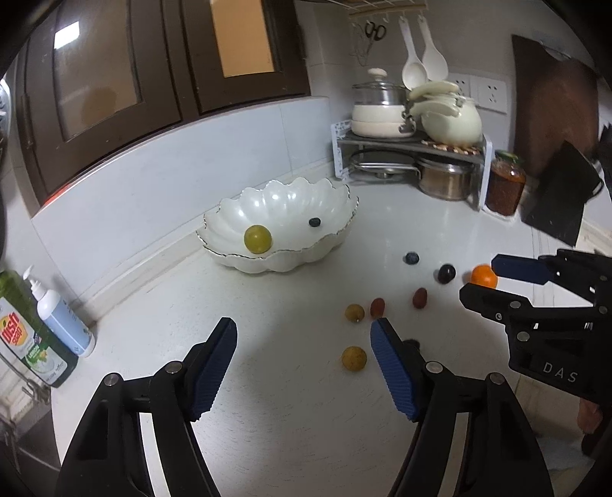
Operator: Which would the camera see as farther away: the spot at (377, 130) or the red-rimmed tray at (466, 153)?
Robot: Red-rimmed tray not visible.
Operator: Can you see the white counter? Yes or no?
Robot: Yes.
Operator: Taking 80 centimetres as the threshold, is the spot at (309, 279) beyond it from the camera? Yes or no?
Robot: No.
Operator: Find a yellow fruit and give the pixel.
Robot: (353, 358)
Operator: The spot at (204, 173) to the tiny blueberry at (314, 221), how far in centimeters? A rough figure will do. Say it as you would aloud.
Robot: Twenty-five centimetres.
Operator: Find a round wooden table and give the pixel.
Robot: No round wooden table in this image.
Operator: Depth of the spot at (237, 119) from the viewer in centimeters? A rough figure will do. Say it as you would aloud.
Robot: Forty-three centimetres.
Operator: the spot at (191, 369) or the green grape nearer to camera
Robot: The spot at (191, 369).
